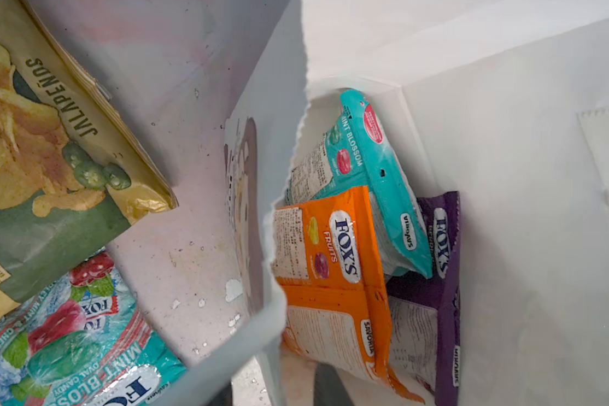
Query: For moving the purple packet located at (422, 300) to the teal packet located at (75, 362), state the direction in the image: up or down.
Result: down
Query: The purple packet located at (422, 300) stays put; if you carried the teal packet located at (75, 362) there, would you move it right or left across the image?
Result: right
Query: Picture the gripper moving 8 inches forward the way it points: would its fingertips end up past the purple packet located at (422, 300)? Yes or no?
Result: yes
